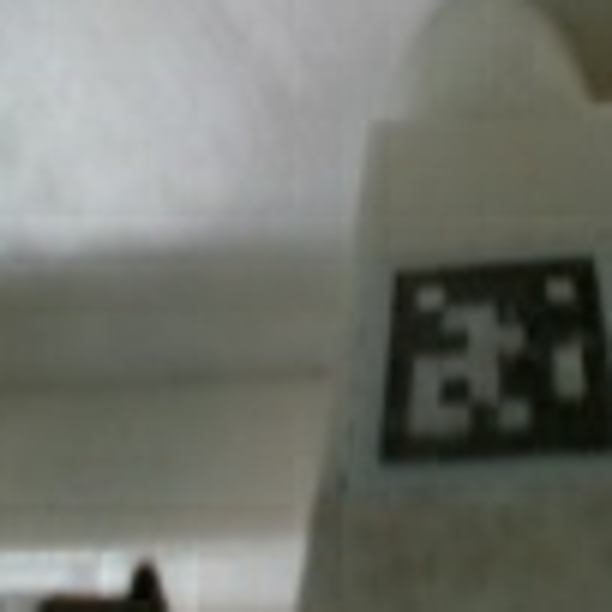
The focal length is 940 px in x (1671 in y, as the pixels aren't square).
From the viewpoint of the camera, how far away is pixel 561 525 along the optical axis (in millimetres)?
61

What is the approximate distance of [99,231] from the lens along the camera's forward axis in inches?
6.07

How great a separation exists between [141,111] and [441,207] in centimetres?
6.1

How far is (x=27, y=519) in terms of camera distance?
14.2 centimetres

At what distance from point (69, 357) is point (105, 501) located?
23 mm

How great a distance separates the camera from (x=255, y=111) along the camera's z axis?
0.145 m

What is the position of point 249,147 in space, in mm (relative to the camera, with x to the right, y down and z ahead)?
(-9, -14, 147)

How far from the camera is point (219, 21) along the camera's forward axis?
0.143 m

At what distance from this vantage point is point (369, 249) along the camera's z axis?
99 millimetres

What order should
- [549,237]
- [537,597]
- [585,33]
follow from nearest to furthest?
[537,597]
[549,237]
[585,33]

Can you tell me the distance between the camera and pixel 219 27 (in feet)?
0.468

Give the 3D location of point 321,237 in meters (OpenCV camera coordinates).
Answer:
(0.002, -0.006, 0.149)

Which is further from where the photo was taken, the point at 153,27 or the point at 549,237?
the point at 153,27

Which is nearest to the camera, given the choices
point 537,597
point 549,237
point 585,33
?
point 537,597

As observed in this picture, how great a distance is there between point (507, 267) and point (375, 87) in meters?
0.052

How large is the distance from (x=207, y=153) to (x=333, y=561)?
9.0cm

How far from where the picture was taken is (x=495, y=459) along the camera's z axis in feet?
0.225

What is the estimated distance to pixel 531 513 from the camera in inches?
2.44

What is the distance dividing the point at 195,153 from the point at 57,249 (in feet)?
0.079

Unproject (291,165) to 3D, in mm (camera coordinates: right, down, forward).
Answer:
(-2, -12, 147)

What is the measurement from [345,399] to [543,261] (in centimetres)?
2.6

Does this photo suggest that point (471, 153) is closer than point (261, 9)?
Yes
